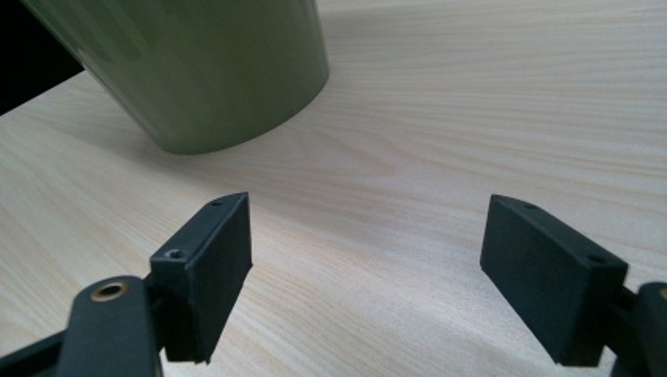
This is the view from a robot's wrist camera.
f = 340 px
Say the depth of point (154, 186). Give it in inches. 9.3 in, roughly.
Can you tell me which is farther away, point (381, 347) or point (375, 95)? Point (375, 95) lies farther out.
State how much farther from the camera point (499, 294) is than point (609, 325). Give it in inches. About 2.2 in.
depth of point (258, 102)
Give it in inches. It's 9.2 in away.
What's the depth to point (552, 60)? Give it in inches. The camera is 8.4 in from point (552, 60).
